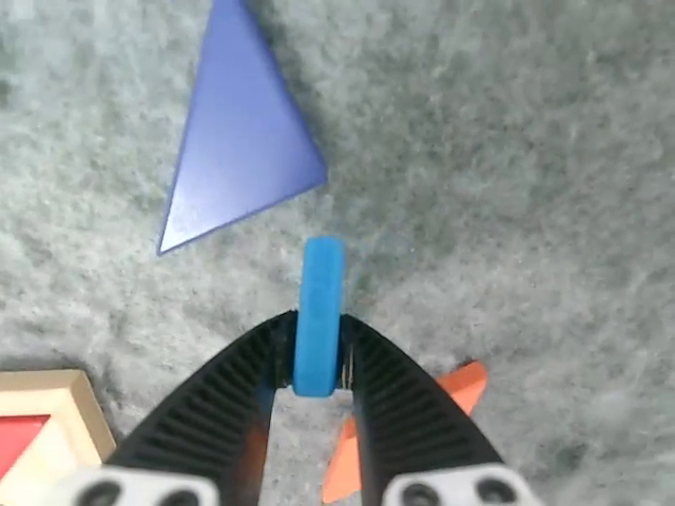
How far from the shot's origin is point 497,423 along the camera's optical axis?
0.158m

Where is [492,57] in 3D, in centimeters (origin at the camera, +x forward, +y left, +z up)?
(10.8, -3.3, 4.4)

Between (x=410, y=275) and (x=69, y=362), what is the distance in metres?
0.109

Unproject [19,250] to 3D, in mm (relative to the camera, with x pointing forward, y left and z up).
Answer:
(132, 91, 1)

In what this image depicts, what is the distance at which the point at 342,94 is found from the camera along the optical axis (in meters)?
0.112

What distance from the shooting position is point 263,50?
4.01 inches

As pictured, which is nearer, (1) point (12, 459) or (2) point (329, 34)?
(2) point (329, 34)

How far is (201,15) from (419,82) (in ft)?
0.166

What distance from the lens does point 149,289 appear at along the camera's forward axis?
13.7cm

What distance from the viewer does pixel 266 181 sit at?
113mm

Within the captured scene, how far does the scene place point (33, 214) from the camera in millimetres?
127

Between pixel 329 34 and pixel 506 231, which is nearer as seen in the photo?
pixel 329 34

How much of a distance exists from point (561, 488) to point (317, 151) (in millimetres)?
149

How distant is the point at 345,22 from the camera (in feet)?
0.346

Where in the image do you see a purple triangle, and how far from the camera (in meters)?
[233, 136], 0.109 meters

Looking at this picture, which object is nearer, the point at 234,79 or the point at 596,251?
the point at 234,79

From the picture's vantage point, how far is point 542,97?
11.2cm

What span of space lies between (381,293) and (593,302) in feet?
0.198
